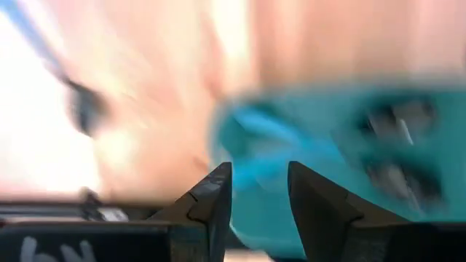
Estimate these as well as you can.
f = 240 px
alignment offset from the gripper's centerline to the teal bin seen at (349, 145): right: 116 mm; down: 46 mm
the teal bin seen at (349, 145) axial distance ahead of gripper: 142 mm
